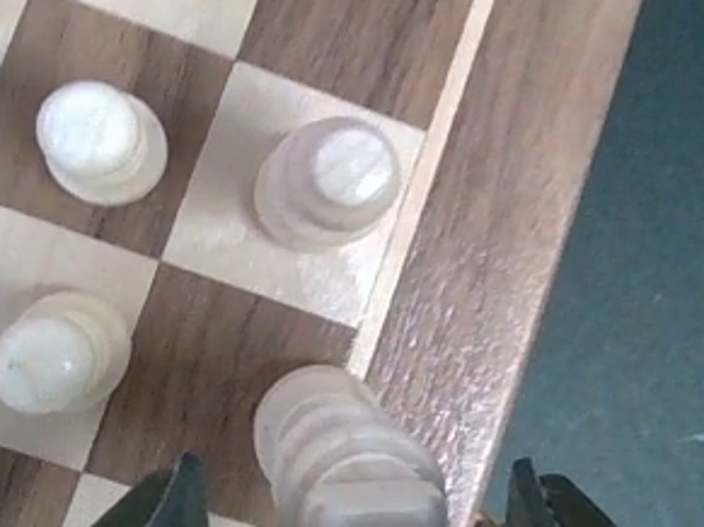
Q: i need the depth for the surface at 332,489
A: 0.091m
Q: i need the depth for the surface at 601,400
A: 0.169m
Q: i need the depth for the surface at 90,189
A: 0.123m
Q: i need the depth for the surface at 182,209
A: 0.133m
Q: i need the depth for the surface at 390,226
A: 0.138m
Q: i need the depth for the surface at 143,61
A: 0.132m
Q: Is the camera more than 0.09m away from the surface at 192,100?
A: yes
